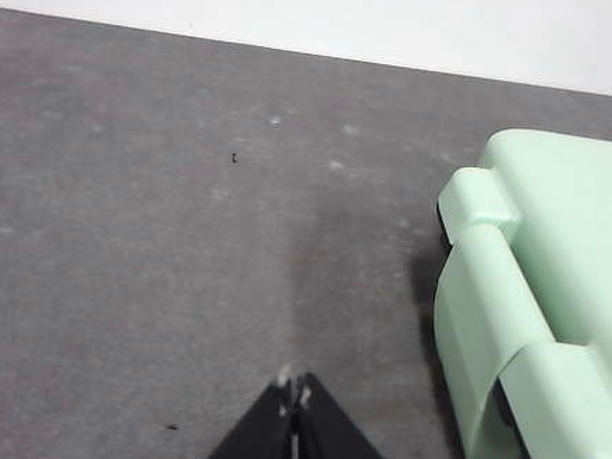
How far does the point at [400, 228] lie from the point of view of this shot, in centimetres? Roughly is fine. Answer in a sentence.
The camera sees the point at [400, 228] at a depth of 41 centimetres.
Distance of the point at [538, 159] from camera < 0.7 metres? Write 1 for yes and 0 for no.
1
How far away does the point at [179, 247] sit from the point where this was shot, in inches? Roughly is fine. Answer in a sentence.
The point at [179, 247] lies at roughly 14 inches from the camera.
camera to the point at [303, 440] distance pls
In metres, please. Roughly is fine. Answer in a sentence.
Relative to the camera, the point at [303, 440] sits at a depth of 0.10 metres.
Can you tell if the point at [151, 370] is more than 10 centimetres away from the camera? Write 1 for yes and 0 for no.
1
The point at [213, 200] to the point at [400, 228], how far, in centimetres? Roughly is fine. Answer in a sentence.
The distance of the point at [213, 200] from the point at [400, 228] is about 12 centimetres.
